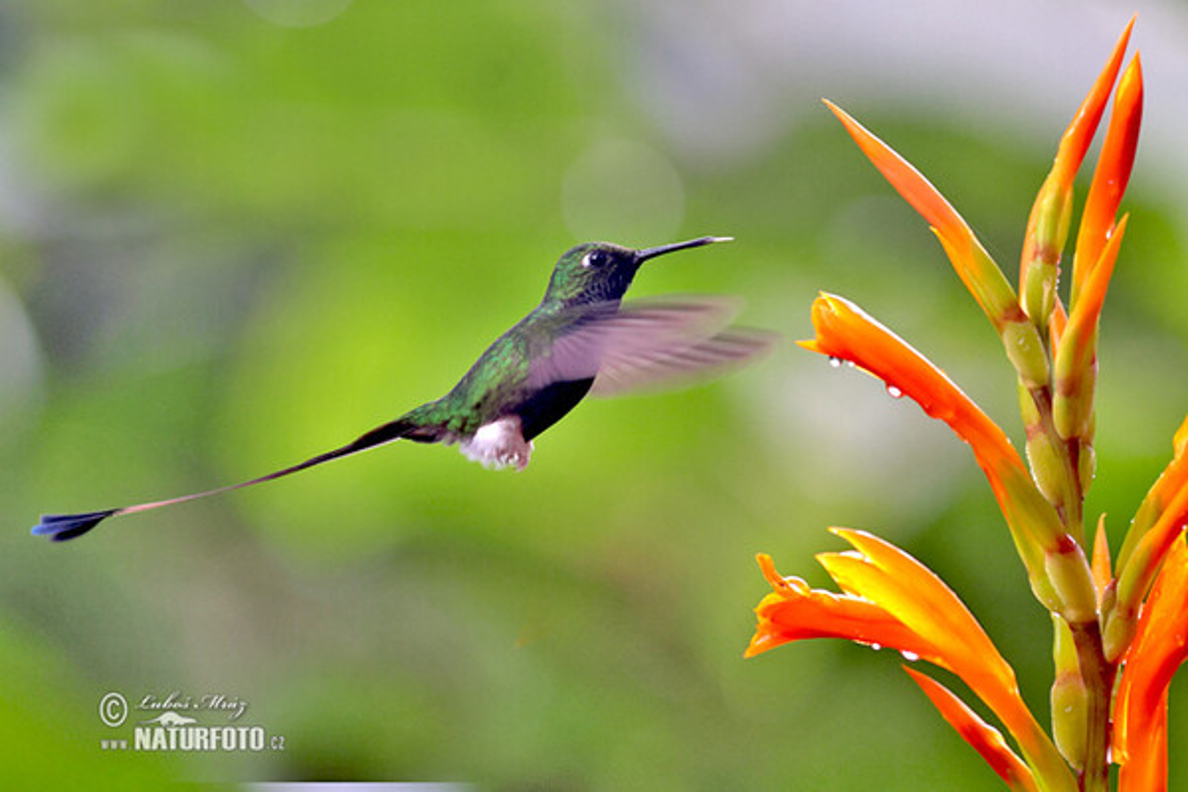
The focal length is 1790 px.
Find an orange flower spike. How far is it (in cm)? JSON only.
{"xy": [983, 440], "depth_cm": 24.5}
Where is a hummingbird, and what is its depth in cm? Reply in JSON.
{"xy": [543, 367], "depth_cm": 32.8}
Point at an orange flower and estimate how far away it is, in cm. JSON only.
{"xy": [1070, 165], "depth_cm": 24.2}
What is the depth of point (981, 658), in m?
0.250
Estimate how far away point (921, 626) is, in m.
0.249
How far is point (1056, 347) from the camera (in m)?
0.244
